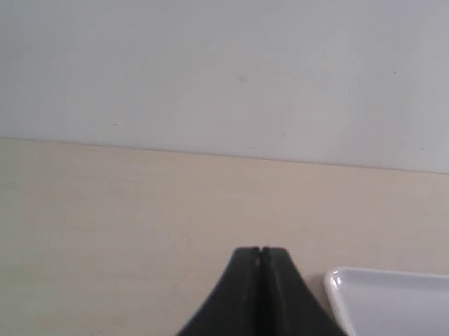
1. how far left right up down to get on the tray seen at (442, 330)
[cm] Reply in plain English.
Needs 16.9 cm right and 23.2 cm down to point at the tray.
